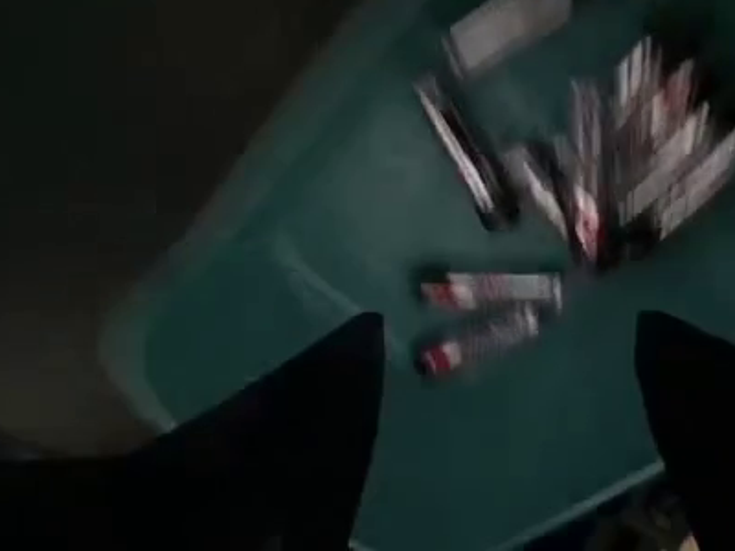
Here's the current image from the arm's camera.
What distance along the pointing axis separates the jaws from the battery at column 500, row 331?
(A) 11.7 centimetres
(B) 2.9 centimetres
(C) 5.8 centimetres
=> C
